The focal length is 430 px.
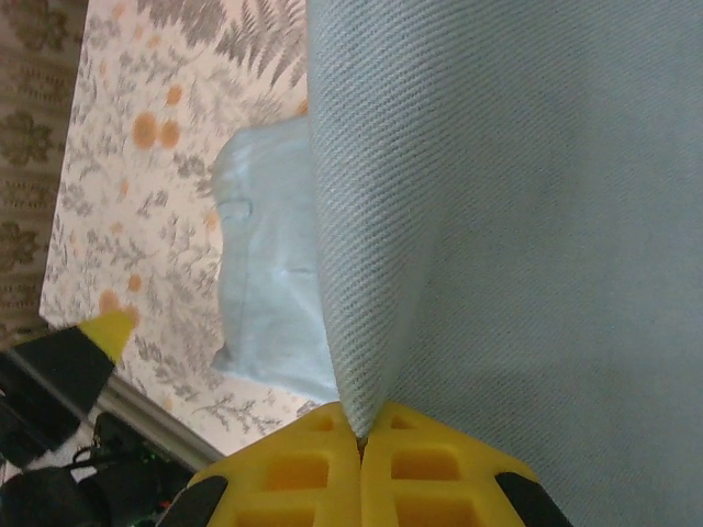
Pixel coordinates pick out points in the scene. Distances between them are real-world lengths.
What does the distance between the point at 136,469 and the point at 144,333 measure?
137 mm

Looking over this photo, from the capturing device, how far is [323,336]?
13.81 inches

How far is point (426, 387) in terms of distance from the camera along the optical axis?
10.2cm

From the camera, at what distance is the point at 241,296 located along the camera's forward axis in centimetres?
39.1

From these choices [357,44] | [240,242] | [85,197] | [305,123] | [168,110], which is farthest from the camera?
[85,197]

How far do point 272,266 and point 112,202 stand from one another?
24.1cm

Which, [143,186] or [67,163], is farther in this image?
[67,163]

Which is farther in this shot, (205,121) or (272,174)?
(205,121)

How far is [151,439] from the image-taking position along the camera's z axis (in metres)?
0.455

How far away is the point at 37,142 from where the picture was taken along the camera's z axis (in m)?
0.549

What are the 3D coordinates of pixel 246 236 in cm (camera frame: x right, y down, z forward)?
(-9.7, -2.4, 38.6)

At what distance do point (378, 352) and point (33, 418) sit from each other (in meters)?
0.254

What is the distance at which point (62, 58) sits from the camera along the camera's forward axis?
54.4 cm

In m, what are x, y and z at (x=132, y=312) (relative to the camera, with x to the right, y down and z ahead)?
(-0.244, 0.054, 0.468)

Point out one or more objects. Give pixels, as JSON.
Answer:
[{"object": "cloth", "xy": [515, 221]}]

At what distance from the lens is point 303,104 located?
0.354 m

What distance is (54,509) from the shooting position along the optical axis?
13.54 inches

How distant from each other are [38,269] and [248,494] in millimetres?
687
